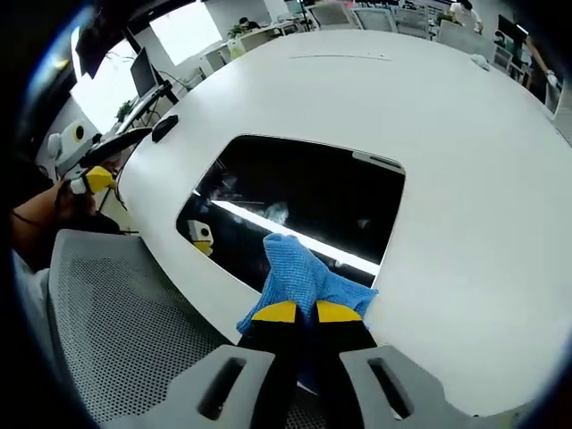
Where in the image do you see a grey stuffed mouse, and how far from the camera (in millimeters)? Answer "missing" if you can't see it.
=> missing
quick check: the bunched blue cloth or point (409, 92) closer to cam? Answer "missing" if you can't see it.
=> Looks like the bunched blue cloth.
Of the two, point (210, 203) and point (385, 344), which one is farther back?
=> Point (210, 203) is further away.
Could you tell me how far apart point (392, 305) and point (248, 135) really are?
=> roughly 260 millimetres
